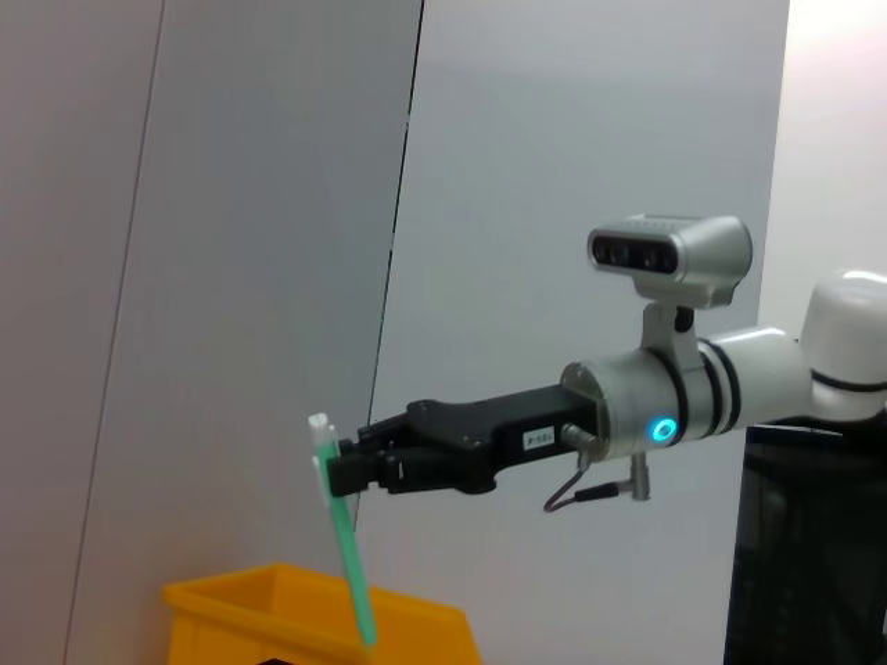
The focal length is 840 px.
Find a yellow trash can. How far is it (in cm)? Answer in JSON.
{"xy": [298, 608], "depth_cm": 71.6}
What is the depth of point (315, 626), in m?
0.706
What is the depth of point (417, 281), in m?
0.949
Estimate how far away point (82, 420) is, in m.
0.562
